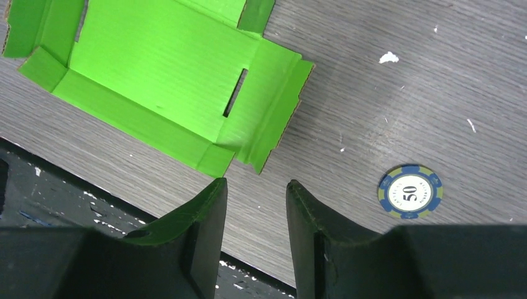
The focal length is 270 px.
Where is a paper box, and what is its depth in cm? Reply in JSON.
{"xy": [152, 68], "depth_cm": 18.5}
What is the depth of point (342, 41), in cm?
16.2
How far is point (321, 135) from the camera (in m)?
0.183
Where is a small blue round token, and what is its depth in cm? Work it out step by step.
Pixel: (411, 185)
Edges: (378, 191), (442, 191)
Size in pixels = 442 − 378 = 64 px
Actual size ≈ 4.0 cm
Depth = focal length × actual size / size in pixels = 270 × 4.0 / 64 = 16.9 cm
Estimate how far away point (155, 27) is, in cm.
17.8
